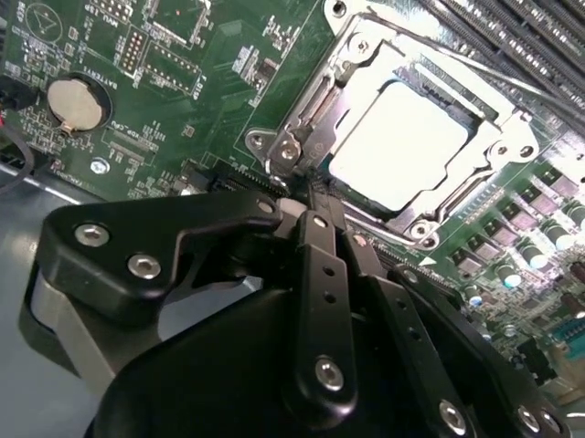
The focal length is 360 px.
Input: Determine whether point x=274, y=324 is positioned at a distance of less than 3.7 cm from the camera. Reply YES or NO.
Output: NO
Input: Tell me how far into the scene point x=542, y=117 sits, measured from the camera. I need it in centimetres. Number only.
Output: 13.8
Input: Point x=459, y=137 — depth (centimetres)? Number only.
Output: 13.6
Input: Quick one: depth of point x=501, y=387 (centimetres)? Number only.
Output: 8.2
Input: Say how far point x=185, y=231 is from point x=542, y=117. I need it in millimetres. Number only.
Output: 139
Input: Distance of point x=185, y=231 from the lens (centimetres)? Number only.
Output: 8.4
